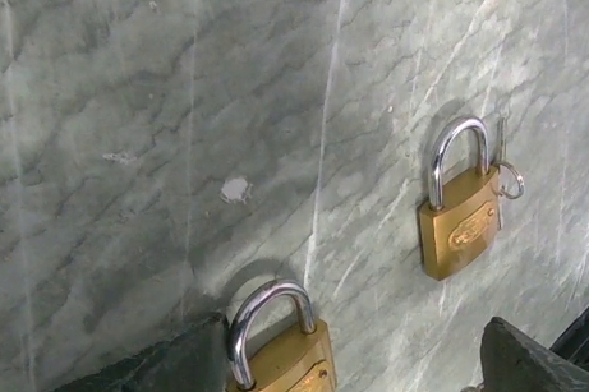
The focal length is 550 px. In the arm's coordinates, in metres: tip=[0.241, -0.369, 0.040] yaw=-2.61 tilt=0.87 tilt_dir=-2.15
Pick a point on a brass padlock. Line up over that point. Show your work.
Brass padlock: pixel (279, 390)
Where the gripper would land: (293, 287)
Gap right in the picture ≈ -0.015 m
Gap up in the picture ≈ -0.025 m
Picture right, in the arm's axes = (cos(yaw), sin(yaw)) = (cos(-2.61), sin(-2.61)) = (-0.862, -0.507)
Picture up, in the arm's axes = (-sin(yaw), cos(yaw)) = (0.507, -0.862)
Move = gap right × picture right + gap up × picture up = -0.015 × (-0.862, -0.507) + (-0.025) × (0.507, -0.862) = (0.000, 0.029) m
New position = tip + move = (0.241, -0.369) + (0.000, 0.029) = (0.241, -0.340) m
Distance to move = √(0.000² + 0.029²) = 0.029 m
Lined up before moving (within 0.02 m)? 0.029 ≥ 0.02, so no
